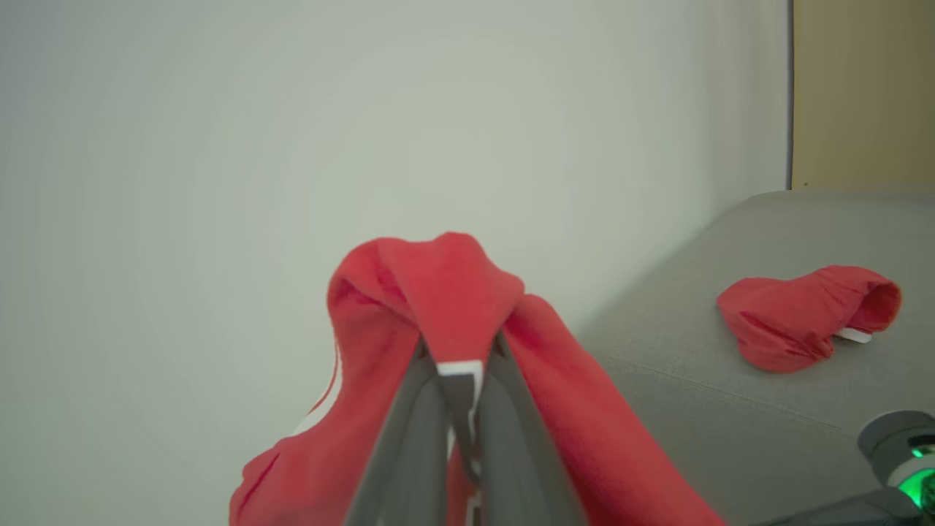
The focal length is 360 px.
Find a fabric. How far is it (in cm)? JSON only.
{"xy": [784, 315], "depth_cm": 41.8}
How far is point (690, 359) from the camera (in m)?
0.50
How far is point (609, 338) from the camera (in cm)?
60.6
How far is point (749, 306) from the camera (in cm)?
46.2
